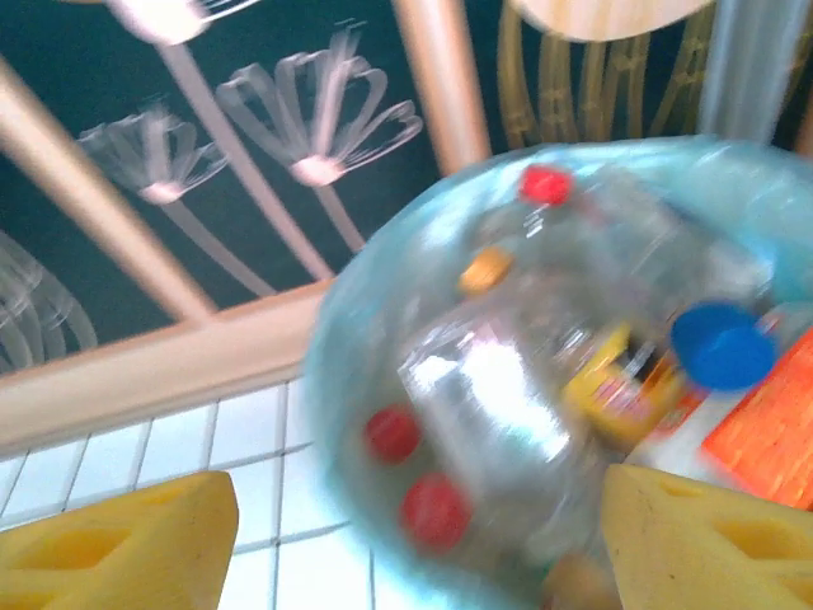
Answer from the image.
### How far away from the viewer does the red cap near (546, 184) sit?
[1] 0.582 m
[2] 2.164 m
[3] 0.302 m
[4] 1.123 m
[3]

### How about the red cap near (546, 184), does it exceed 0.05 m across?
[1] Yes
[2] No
[2]

